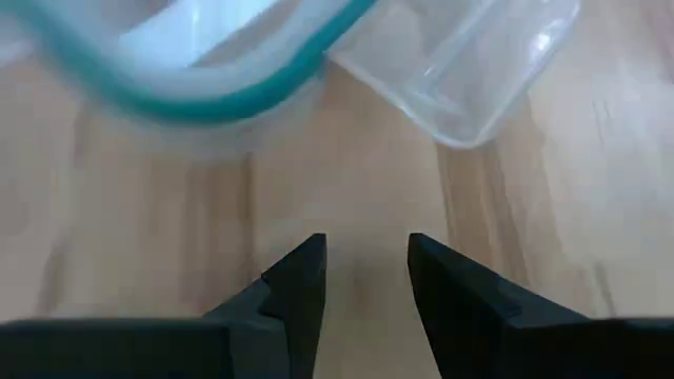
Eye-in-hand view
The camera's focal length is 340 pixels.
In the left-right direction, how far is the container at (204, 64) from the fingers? 6.1 cm to the left
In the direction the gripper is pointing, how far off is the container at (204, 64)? 4.1 cm
